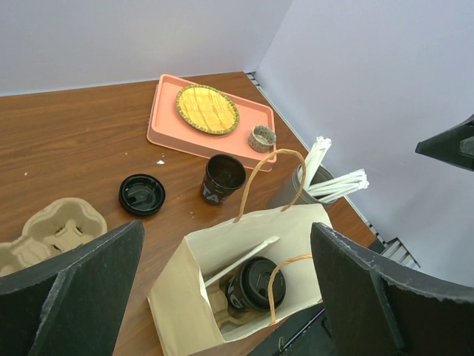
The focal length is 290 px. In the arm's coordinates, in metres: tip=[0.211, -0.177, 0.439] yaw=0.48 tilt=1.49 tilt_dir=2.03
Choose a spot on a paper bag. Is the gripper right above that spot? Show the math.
Paper bag: at (185, 322)
Where the gripper would land: (140, 343)
Gap right in the picture ≈ 0.035 m
Gap up in the picture ≈ 0.002 m
Picture right, in the arm's axes = (cos(yaw), sin(yaw)) = (cos(0.48), sin(0.48)) = (0.887, 0.462)
Picture up, in the arm's axes = (-sin(yaw), cos(yaw)) = (-0.462, 0.887)
Move = gap right × picture right + gap up × picture up = 0.035 × (0.887, 0.462) + 0.002 × (-0.462, 0.887) = (0.030, 0.018) m
Target = tip + move = (0.211, -0.177) + (0.030, 0.018) = (0.241, -0.159) m
Length of the move = √(0.030² + 0.018²) = 0.035 m
Lined up (within 0.02 m)? 0.035 ≥ 0.02, so no
